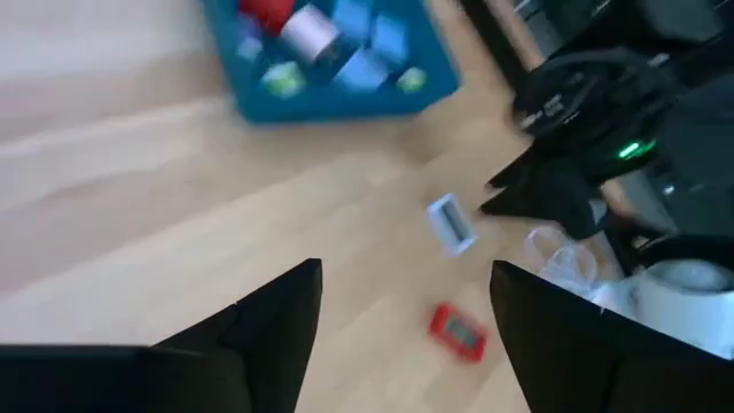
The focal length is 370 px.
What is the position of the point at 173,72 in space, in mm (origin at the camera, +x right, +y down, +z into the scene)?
(-170, -119, 318)

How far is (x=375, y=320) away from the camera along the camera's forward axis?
13.58 inches

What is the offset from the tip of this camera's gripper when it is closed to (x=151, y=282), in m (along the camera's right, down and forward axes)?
(-0.164, 0.032, 0.150)

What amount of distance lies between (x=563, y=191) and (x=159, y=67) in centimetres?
34.5

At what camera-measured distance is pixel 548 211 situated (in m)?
0.298

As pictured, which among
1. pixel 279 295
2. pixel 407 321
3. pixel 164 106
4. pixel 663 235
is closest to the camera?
pixel 279 295

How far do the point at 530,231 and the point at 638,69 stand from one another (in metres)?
0.276

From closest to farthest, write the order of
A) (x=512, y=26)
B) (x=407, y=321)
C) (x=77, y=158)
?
(x=77, y=158) < (x=407, y=321) < (x=512, y=26)

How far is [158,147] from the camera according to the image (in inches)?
11.49

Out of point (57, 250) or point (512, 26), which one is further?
point (512, 26)

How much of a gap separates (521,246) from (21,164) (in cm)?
51.0

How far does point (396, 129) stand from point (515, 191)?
165 mm

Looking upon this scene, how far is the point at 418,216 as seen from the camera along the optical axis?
41.6 cm

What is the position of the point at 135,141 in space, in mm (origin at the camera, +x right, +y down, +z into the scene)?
(-181, -53, 284)

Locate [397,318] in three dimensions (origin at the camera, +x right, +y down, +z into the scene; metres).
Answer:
(0.026, 0.104, 0.359)

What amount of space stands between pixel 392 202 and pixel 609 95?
216 millimetres

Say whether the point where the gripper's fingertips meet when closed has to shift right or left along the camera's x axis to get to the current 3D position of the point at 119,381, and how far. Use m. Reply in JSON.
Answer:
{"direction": "left", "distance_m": 0.035}

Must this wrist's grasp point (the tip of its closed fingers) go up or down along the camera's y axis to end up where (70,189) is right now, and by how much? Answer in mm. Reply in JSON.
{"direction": "up", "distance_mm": 33}

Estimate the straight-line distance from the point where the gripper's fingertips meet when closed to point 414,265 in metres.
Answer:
0.287

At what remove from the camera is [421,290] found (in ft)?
1.263

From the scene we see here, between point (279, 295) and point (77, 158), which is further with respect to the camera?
point (77, 158)

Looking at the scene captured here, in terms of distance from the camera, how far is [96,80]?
0.283 meters

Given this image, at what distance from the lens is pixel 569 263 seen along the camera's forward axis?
1.722ft

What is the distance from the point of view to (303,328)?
0.284ft

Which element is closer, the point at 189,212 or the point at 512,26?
the point at 189,212

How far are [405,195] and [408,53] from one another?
186 mm

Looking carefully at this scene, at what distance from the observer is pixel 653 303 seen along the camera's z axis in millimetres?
466
